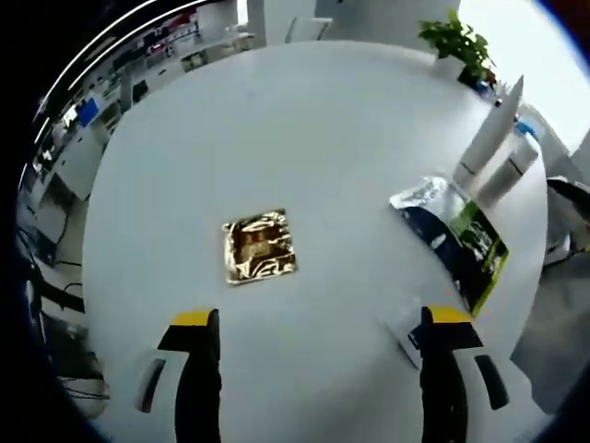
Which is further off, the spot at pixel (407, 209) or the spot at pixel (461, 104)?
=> the spot at pixel (461, 104)
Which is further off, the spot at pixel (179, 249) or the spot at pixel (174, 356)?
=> the spot at pixel (179, 249)
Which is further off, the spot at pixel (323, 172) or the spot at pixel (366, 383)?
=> the spot at pixel (323, 172)
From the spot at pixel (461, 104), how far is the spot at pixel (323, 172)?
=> 56.3 cm
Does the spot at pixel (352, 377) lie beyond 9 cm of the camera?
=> yes
